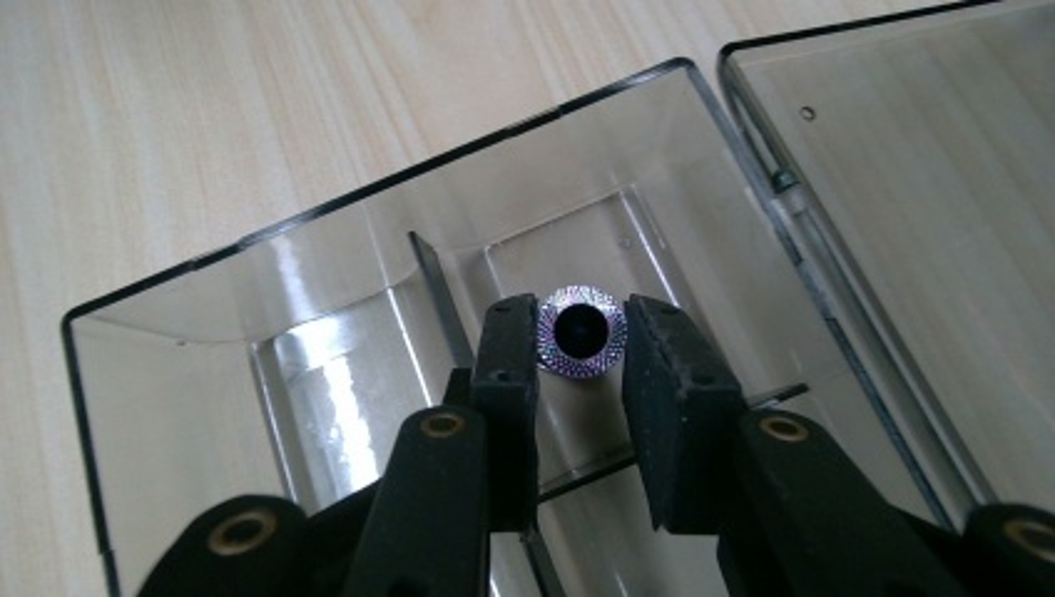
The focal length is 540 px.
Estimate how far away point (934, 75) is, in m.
0.139
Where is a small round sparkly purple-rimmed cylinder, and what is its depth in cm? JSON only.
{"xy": [580, 312], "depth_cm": 10.5}
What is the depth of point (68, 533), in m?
0.133
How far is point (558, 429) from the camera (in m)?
0.127
